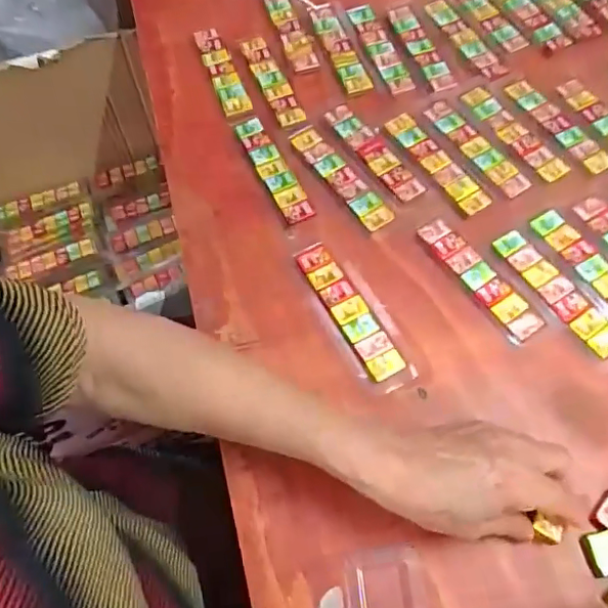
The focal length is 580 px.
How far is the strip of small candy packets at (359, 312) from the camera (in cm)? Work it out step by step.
Opposite edges: (310, 245), (400, 387)
Real size ≈ 12.7 cm
Apparent size = √((400 - 310)² + (387 - 245)²) = 168 px
Distance = focal length × real size / apparent size = 580 × 12.7 / 168 = 43.8 cm
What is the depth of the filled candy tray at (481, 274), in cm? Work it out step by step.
Opposite edges: (430, 222), (533, 335)
Real size ≈ 11.8 cm
Apparent size = √((533 - 430)² + (335 - 222)²) = 153 px
Distance = focal length × real size / apparent size = 580 × 11.8 / 153 = 44.7 cm
